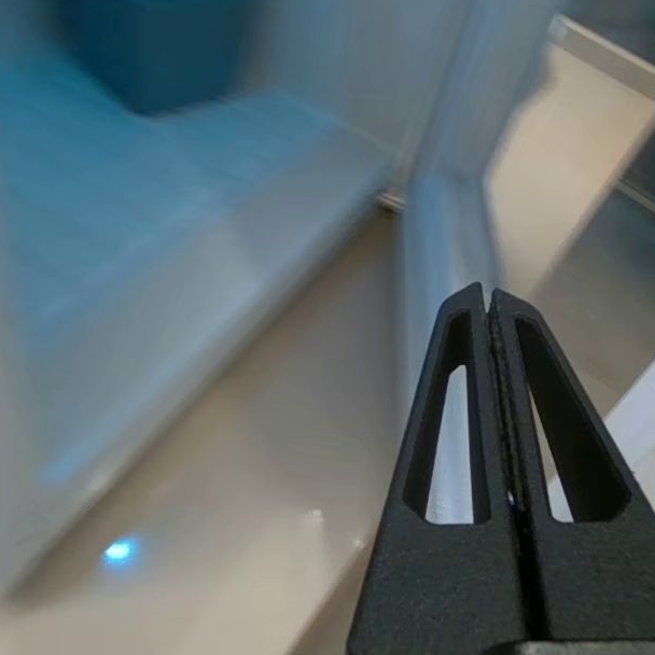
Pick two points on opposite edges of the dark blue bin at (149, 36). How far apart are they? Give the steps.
True size ≈ 10.9 cm
Opposite edges: (57, 36), (249, 36)
Size in pixels = 249 − 57 = 192 px
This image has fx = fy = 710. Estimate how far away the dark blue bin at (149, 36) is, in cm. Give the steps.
Distance from the camera = focal length × true size ÷ size in pixels = 710 × 10.9 ÷ 192 = 40.3 cm
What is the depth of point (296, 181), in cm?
44.7
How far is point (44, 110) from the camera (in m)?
0.41
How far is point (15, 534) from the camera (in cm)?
27.1
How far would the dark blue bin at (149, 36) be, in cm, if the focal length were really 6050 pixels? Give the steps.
Distance from the camera = focal length × true size ÷ size in pixels = 6050 × 10.9 ÷ 192 = 343.5 cm
